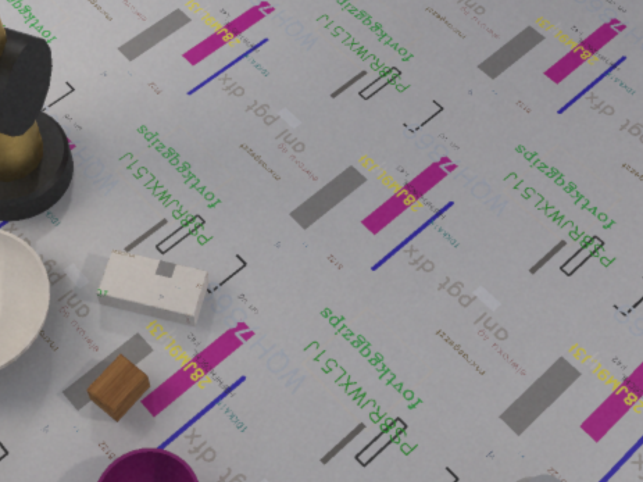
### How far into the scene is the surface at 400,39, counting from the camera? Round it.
I'd say 102 cm.

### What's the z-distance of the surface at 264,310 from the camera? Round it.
Depth: 87 cm.

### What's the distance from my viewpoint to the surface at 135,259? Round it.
Close to 86 cm.

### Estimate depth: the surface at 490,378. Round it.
It's about 85 cm away.

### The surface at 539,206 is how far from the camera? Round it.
Its depth is about 93 cm.

